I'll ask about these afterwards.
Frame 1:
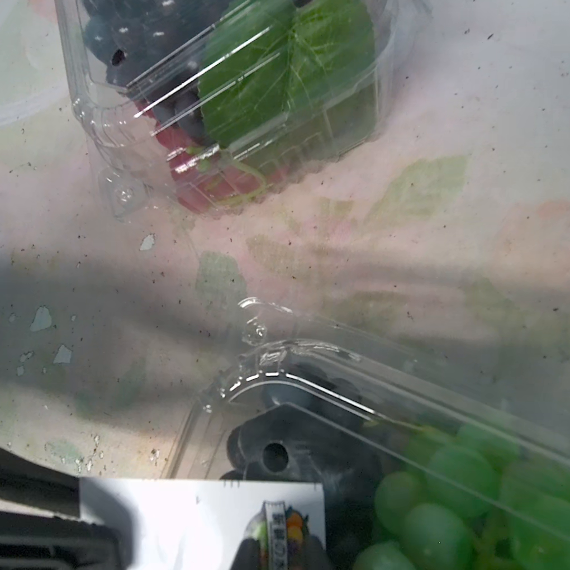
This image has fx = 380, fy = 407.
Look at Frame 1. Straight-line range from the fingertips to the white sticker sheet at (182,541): 0.031 m.
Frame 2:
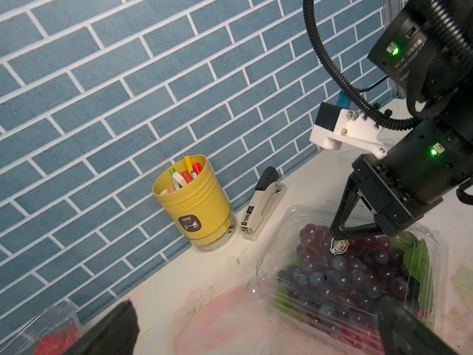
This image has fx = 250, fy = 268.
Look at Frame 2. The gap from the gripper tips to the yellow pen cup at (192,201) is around 0.357 m.
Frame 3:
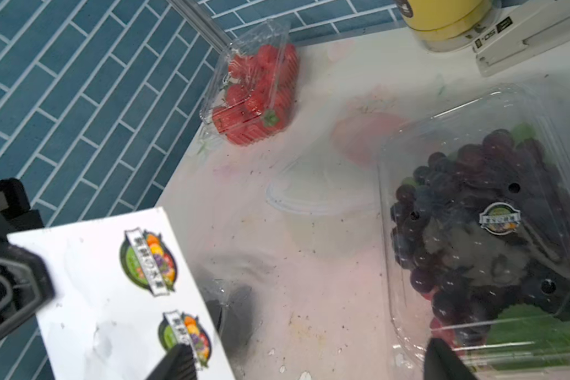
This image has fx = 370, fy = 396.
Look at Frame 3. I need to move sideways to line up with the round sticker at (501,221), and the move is 0.136 m right.
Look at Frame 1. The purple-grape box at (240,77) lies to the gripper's left.
